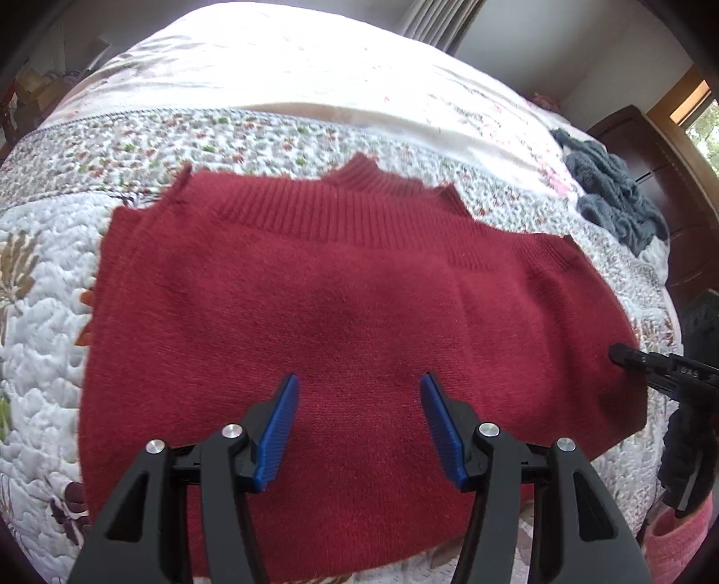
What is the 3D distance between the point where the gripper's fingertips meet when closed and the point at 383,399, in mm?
36

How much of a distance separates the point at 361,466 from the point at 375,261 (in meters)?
0.137

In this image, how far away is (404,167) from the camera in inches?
11.44

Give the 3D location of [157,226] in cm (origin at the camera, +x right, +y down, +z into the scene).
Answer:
(-13.5, -5.3, 14.3)

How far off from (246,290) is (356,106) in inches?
12.92

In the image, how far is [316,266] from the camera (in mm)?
180

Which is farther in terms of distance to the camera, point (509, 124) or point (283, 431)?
point (509, 124)

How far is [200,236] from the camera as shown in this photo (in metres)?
0.154

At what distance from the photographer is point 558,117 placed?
0.868 metres

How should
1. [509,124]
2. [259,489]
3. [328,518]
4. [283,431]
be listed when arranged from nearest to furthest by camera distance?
[259,489] < [283,431] < [328,518] < [509,124]

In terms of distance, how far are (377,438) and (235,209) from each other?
180 millimetres

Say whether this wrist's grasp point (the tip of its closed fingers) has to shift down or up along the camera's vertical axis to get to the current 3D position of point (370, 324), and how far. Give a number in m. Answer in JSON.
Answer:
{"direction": "up", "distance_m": 0.023}

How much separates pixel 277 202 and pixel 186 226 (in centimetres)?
7.3

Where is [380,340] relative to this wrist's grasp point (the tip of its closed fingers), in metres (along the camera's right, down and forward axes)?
(0.013, -0.013, 0.038)

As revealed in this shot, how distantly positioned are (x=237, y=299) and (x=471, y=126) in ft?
1.845

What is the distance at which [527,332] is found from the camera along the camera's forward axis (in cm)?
22.4

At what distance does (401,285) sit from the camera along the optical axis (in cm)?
19.1

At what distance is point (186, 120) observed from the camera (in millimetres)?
216

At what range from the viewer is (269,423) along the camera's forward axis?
0.083m

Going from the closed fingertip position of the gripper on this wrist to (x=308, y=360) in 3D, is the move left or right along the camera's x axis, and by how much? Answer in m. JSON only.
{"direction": "left", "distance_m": 0.029}

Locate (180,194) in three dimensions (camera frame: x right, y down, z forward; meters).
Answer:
(-0.130, -0.080, 0.157)

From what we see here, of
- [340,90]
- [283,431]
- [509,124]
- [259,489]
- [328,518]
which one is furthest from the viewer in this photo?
[509,124]

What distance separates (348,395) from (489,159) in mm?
456

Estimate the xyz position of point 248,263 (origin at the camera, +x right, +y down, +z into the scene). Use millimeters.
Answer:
(-70, -27, 164)

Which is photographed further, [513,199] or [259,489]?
[513,199]

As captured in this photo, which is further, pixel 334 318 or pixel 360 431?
pixel 334 318

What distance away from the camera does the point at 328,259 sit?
0.186 m
